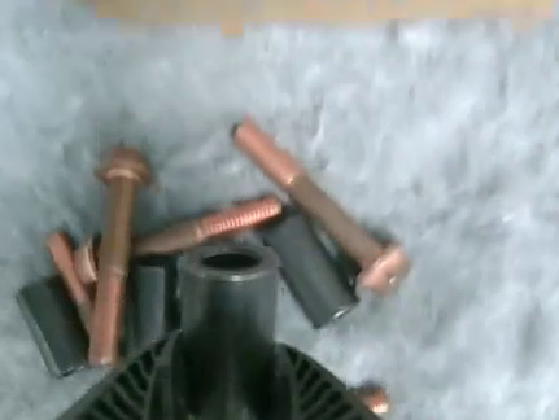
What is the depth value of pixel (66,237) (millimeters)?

215 mm.

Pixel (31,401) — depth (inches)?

8.4 in.

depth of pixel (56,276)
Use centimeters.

21.0 cm.

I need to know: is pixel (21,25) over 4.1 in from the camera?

Yes.

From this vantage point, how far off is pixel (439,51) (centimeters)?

19.6 cm.

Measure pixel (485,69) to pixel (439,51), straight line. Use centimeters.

1.6 cm.

